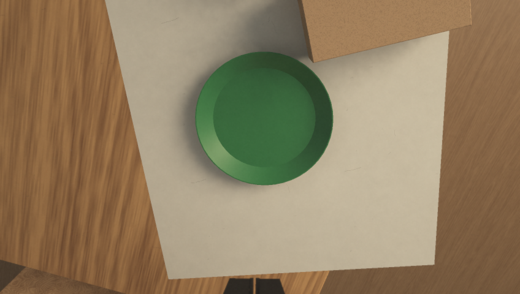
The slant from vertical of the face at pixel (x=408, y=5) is 90 deg.
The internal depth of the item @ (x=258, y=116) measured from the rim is 0.013 m.
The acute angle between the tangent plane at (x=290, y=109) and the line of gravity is 90 deg.
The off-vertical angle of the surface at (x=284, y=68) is 57 deg.
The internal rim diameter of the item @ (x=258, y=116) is 0.170 m.
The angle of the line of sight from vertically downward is 20 deg.
